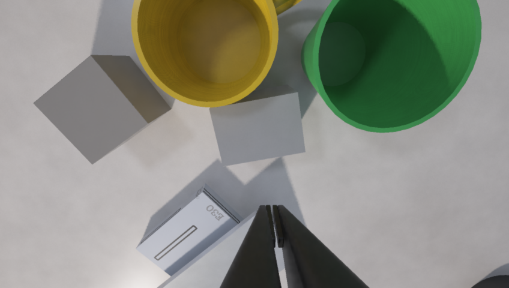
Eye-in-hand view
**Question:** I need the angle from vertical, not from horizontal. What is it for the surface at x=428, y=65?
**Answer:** 7 degrees

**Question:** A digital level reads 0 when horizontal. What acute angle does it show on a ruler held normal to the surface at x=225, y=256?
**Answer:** 73 degrees

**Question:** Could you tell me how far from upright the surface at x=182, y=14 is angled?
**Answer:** 6 degrees

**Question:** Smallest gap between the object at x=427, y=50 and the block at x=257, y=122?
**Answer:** 0.012 m

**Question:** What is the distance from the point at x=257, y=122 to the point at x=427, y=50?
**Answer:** 0.126 m

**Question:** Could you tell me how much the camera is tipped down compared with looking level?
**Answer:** 72 degrees

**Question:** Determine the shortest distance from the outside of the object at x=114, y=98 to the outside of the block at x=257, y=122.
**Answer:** 0.050 m

